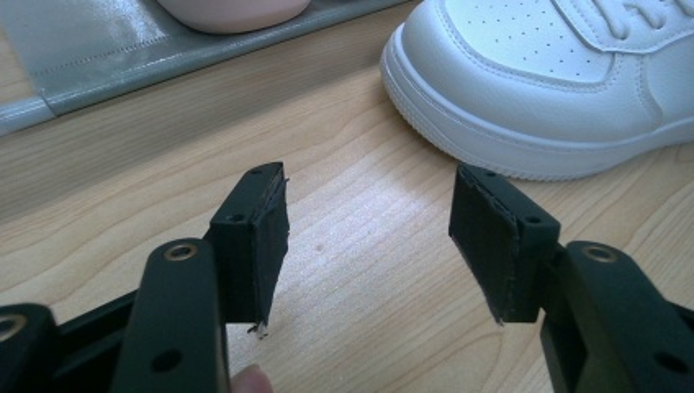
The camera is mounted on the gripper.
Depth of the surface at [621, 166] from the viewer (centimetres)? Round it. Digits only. 21
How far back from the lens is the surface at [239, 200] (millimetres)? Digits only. 87
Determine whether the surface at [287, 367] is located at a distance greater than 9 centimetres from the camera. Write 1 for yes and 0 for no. 1
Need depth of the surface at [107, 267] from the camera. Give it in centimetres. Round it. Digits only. 14
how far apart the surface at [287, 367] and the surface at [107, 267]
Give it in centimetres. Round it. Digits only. 8
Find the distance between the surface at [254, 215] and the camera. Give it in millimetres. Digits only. 81
